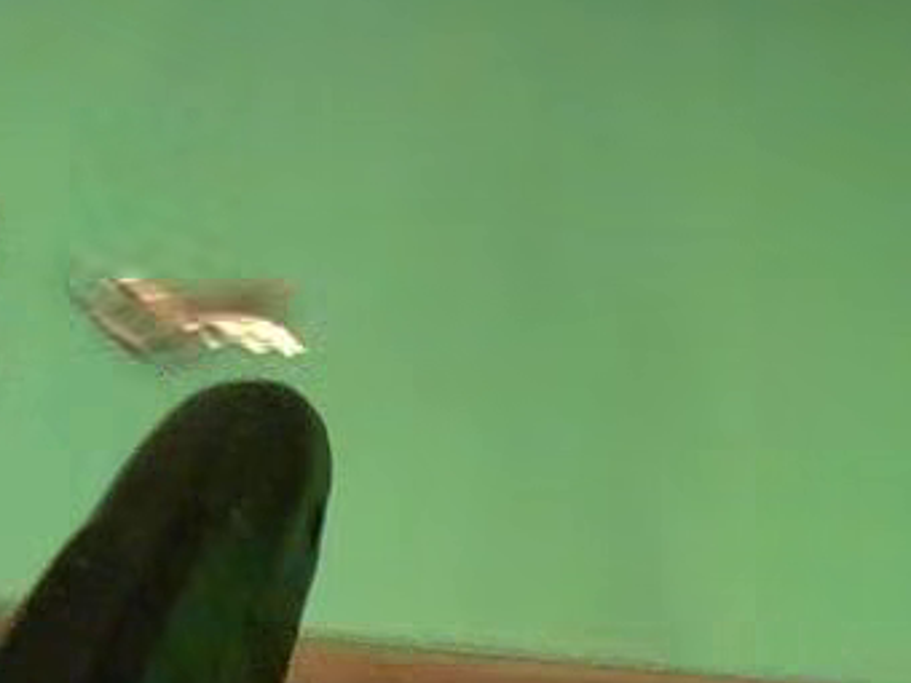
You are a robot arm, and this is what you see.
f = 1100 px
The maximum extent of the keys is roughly 51 millimeters.
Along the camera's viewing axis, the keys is 304 millimeters out.
